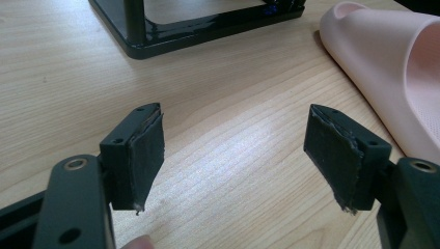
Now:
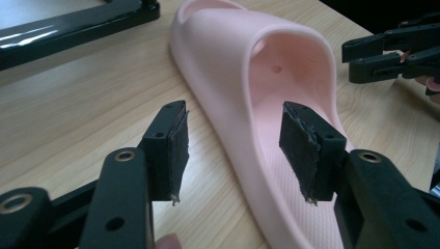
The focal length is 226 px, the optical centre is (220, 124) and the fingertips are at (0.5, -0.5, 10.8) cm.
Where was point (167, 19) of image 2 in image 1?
[309, 17]
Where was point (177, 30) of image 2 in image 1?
[334, 23]
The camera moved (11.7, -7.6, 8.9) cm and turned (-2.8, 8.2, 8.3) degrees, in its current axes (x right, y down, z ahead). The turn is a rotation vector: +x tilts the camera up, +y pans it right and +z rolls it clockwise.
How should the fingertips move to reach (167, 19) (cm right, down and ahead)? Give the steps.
In image 1: (309, 17)
Lens distortion: small
Without the rotation = (309, 17) rotated by (2.8, -8.2, -8.3) degrees = (259, -2)
Shift in x = 259 − 167 = 92 px
Pixels from centre = 259 − 220 = 39 px
Depth = (focal length × move right − pixels from centre × move ahead) / shift = (226 × 11.7 − 39 × 8.9) / 92 = (2644.2 − 347.1) / 92 = 2297.1 / 92 = 25.0 cm
Right of the camera = (x − centre x) × depth / focal length = (167 − 220) × 25.0 / 226 = -5.9 cm
Down from the camera = (y − centre y) × depth / focal length = (19 − 124) × 25.0 / 226 = -11.6 cm
From the fingertips = (right, down, depth) − fingertips = (-5.9, -11.6, 25.0) − (0.5, -0.5, 10.8) = (-6.4, -11.1, 14.2) cm
Is that point where the fingertips would close? no
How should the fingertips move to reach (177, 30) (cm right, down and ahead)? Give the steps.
In image 1: (334, 23)
Lens distortion: small
Without the rotation = (334, 23) rotated by (2.8, -8.2, -8.3) degrees = (283, 3)
Shift in x = 283 − 177 = 106 px
Pixels from centre = 283 − 220 = 63 px
Depth = (focal length × move right − pixels from centre × move ahead) / shift = (226 × 11.7 − 63 × 8.9) / 106 = (2644.2 − 560.7) / 106 = 2083.5 / 106 = 19.7 cm
Right of the camera = (x − centre x) × depth / focal length = (177 − 220) × 19.7 / 226 = -3.7 cm
Down from the camera = (y − centre y) × depth / focal length = (30 − 124) × 19.7 / 226 = -8.2 cm
From the fingertips = (right, down, depth) − fingertips = (-3.7, -8.2, 19.7) − (0.5, -0.5, 10.8) = (-4.2, -7.7, 8.9) cm
Is that point where the fingertips would close? no
